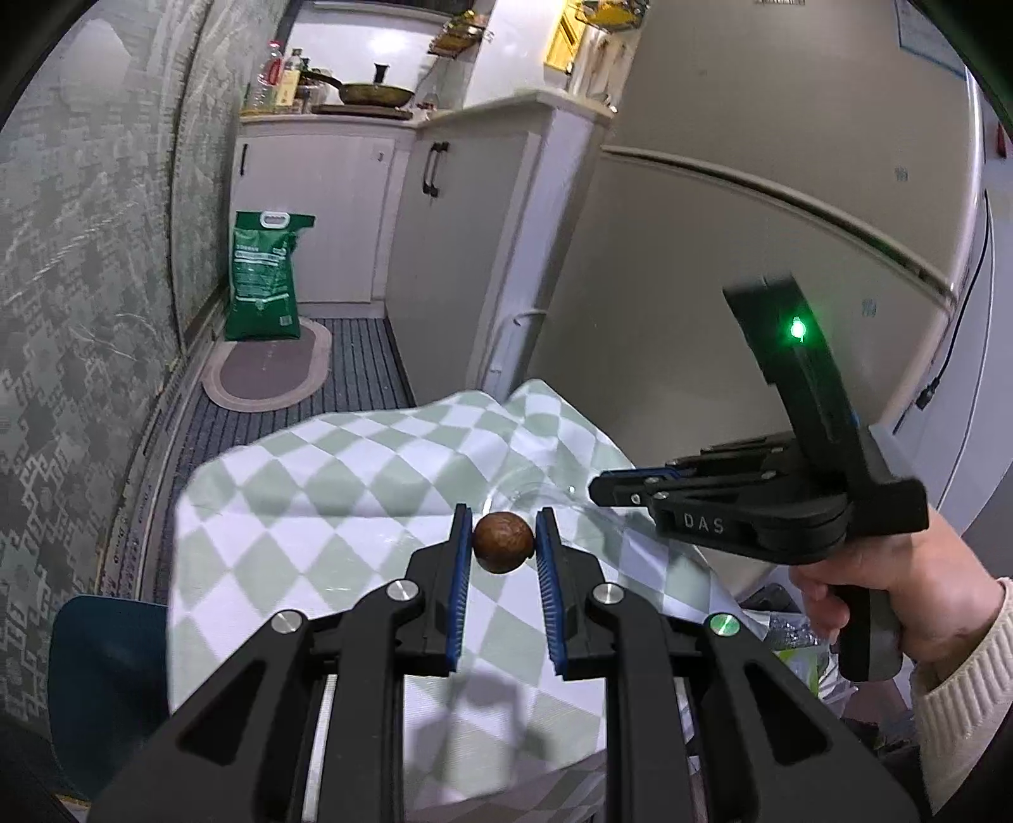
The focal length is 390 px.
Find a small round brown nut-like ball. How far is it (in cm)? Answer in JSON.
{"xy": [501, 541], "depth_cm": 11.3}
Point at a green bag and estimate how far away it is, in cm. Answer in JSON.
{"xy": [261, 290], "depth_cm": 99.0}
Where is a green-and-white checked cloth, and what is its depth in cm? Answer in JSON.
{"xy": [304, 518], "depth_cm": 17.7}
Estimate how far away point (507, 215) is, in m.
0.455
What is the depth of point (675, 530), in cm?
15.1
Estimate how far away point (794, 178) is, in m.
0.180
